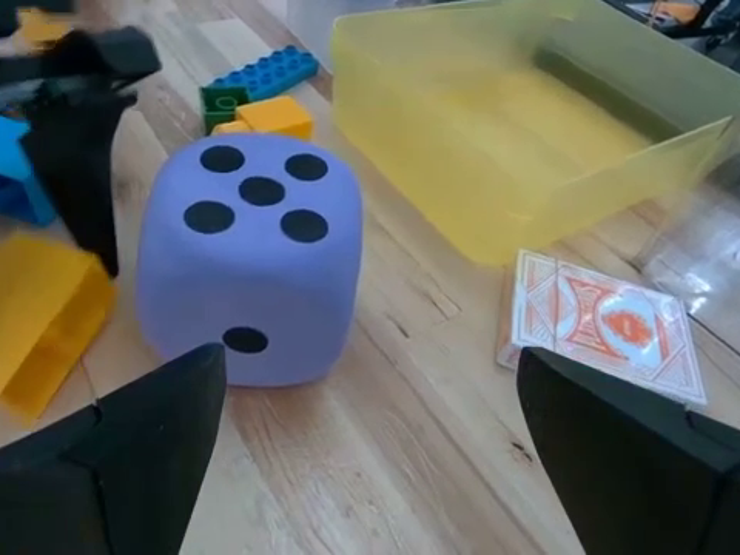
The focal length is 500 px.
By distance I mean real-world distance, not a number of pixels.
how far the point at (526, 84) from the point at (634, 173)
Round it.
Approximately 19 centimeters.
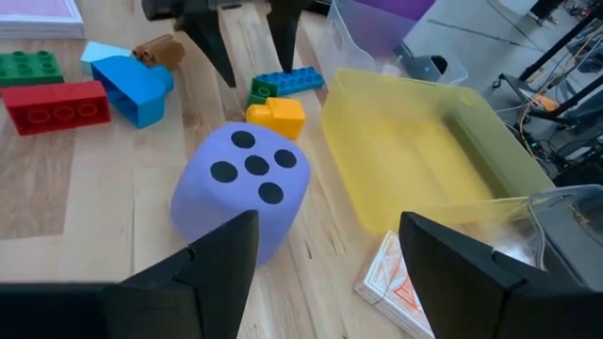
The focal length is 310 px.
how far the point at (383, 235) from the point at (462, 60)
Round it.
Approximately 334 centimeters.
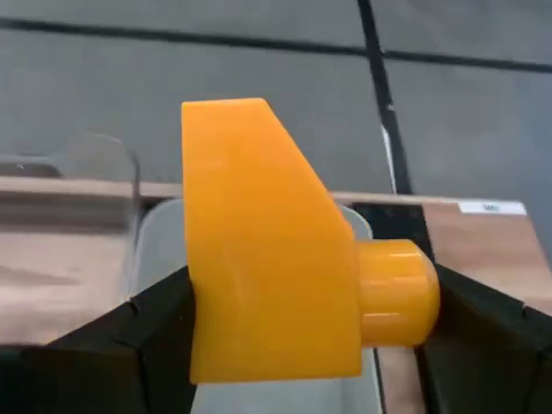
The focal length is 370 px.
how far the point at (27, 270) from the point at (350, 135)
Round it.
Approximately 138 centimeters.
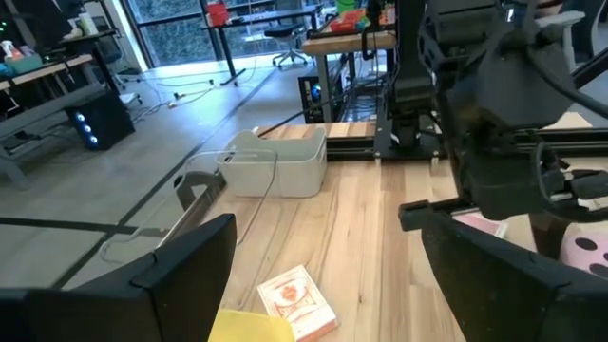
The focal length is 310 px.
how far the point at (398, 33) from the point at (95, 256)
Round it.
Approximately 204 centimeters.
